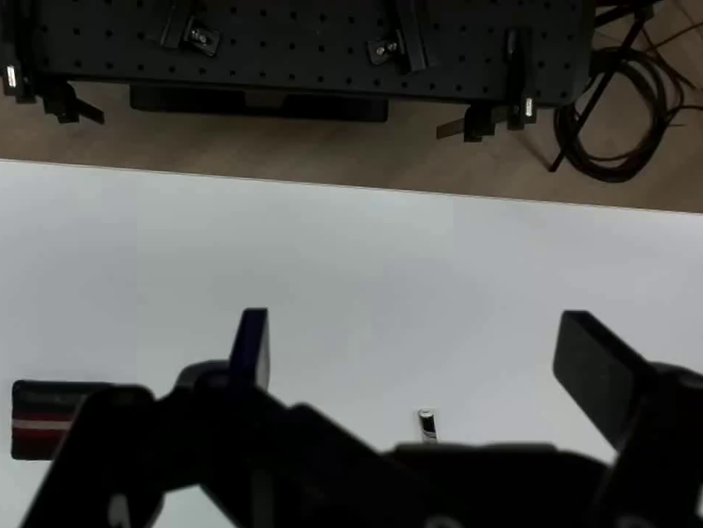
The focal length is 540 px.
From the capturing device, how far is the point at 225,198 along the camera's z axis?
1.940ft

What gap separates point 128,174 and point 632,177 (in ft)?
4.495

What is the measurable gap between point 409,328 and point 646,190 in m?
1.162

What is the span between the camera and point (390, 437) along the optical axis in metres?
0.678

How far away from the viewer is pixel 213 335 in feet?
2.017

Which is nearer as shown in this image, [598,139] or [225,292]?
[225,292]

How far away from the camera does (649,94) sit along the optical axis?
4.817 ft

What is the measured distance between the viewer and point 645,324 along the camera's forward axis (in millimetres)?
717

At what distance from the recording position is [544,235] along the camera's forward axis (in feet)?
2.199

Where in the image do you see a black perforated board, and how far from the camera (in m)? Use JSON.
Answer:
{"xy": [299, 45], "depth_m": 0.554}

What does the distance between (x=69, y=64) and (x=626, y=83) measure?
1400 millimetres

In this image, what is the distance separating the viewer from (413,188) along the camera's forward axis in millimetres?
1395

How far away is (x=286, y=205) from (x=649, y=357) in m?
0.510

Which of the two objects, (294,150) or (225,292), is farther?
(294,150)

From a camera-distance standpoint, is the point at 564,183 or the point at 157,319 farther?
the point at 564,183

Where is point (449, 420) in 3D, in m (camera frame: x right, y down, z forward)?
(0.123, 0.198, 0.689)

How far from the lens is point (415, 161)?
4.540 feet

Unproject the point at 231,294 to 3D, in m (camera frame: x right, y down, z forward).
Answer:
(-0.139, 0.035, 0.611)
